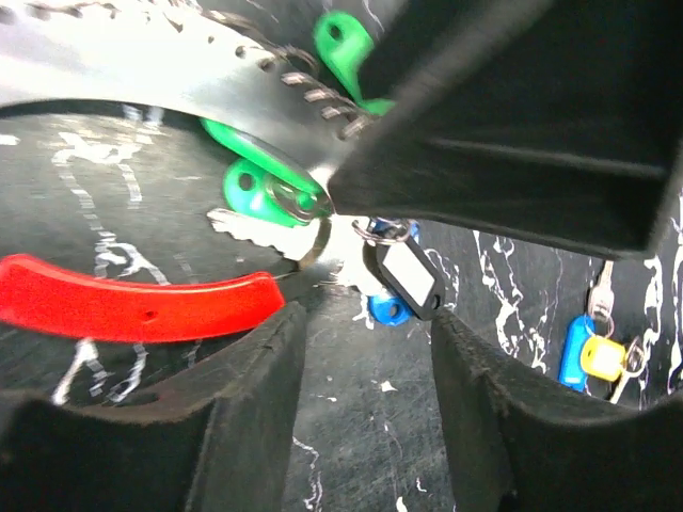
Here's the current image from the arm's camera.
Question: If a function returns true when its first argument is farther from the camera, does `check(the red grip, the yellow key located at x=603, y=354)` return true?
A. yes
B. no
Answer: B. no

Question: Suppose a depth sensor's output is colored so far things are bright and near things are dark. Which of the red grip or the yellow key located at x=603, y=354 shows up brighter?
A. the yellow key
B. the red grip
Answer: A. the yellow key

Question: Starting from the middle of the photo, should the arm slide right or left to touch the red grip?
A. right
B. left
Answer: B. left

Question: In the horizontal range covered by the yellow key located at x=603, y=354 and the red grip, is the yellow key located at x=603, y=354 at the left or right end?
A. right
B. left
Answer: A. right

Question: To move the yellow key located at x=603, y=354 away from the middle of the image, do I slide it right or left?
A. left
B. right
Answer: B. right

